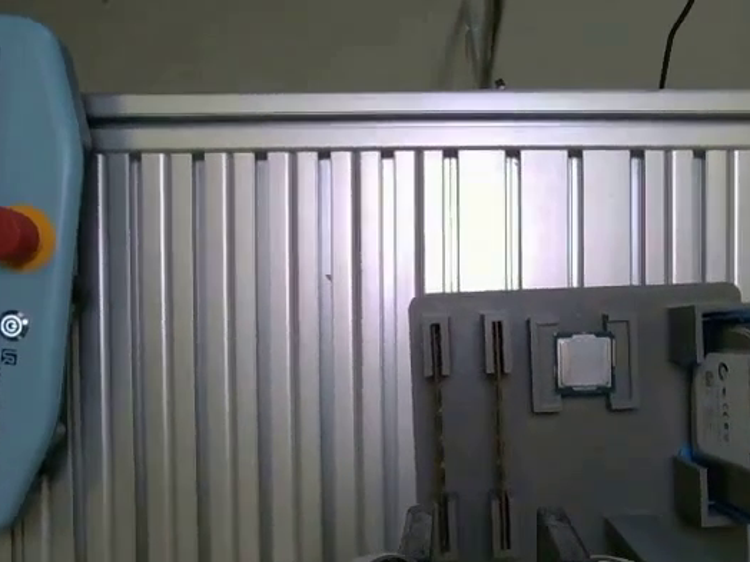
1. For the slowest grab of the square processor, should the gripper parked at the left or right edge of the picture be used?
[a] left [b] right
a
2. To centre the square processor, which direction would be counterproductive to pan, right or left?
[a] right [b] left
b
